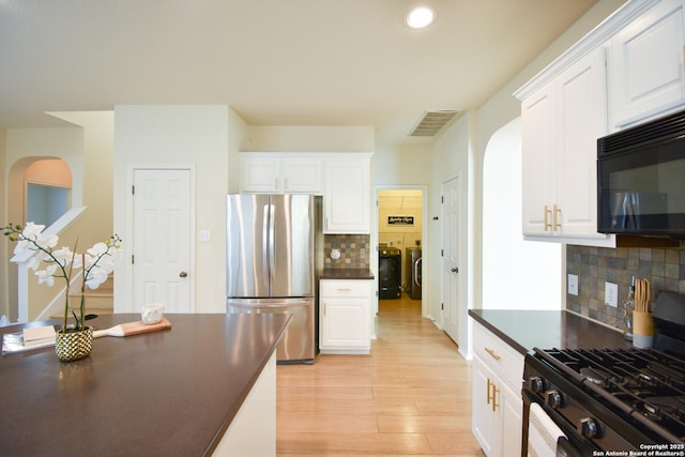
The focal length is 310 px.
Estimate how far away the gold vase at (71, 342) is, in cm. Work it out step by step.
Endpoints: (54, 344), (92, 344)
Real size ≈ 14.0 cm
Apparent size = 92 - 54 = 38 px
Depth = focal length * real size / apparent size = 310 * 14.0 / 38 = 114.2 cm
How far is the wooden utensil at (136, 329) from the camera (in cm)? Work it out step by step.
Endpoints: (92, 335), (170, 322)
Real size ≈ 37.1 cm
Apparent size = sqrt((170 - 92)^2 + (335 - 322)^2) = 79 px
Depth = focal length * real size / apparent size = 310 * 37.1 / 79 = 145.6 cm
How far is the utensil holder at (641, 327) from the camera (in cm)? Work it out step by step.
Endpoints: (643, 311), (642, 349)
Real size ≈ 15.8 cm
Apparent size = sqrt((643 - 642)^2 + (349 - 311)^2) = 38 px
Depth = focal length * real size / apparent size = 310 * 15.8 / 38 = 128.9 cm
